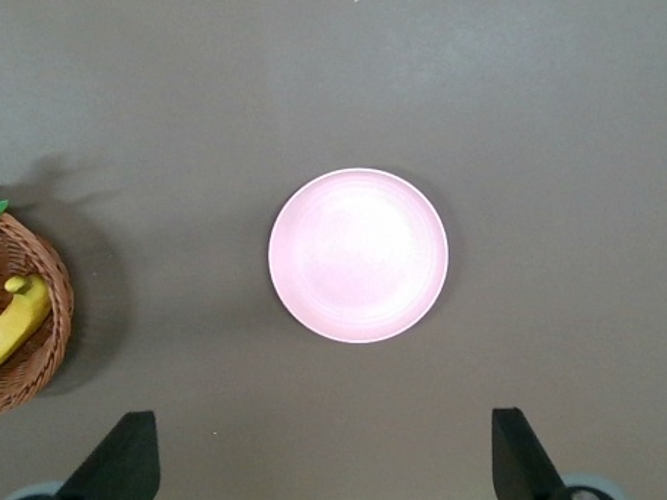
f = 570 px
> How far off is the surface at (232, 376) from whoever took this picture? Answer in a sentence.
The surface at (232, 376) is at a depth of 690 millimetres.
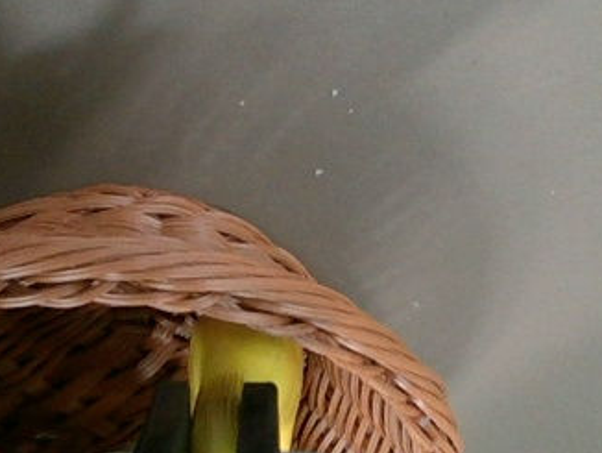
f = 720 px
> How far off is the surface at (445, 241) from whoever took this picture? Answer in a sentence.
The surface at (445, 241) is at a depth of 264 millimetres.
